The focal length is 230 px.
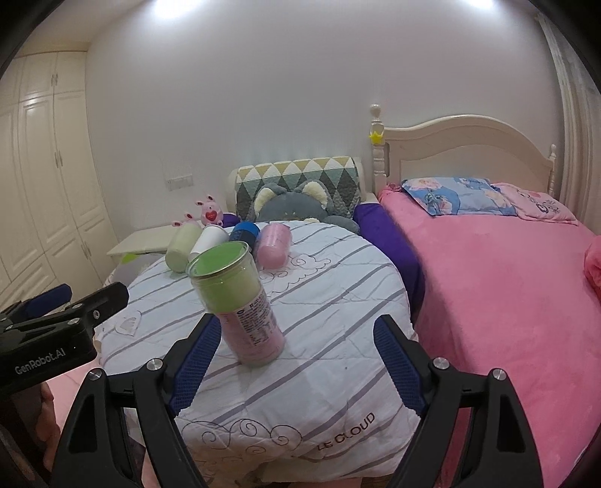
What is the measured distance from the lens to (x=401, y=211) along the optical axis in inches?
37.88

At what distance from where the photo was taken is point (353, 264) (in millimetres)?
396

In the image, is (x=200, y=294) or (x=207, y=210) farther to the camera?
(x=207, y=210)

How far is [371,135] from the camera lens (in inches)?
42.43

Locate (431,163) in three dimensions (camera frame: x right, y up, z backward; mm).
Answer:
(793, 546, -1113)

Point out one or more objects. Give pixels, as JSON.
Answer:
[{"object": "pink bed", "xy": [506, 300]}]

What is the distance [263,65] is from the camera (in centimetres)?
96.0

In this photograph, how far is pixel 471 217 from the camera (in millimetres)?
822

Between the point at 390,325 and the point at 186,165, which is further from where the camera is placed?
the point at 186,165

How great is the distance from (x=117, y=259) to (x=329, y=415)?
181.7 centimetres

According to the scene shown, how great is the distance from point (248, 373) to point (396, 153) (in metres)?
1.30

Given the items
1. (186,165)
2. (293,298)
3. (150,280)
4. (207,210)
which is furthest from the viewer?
(186,165)

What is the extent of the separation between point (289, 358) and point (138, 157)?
5.819 ft

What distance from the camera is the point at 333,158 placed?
118.5cm

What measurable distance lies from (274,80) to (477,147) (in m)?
1.29

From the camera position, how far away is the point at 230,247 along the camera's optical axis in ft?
0.74

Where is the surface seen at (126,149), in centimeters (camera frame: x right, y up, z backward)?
(-127.9, 81.3, -126.7)

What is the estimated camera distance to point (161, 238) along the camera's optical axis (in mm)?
1380
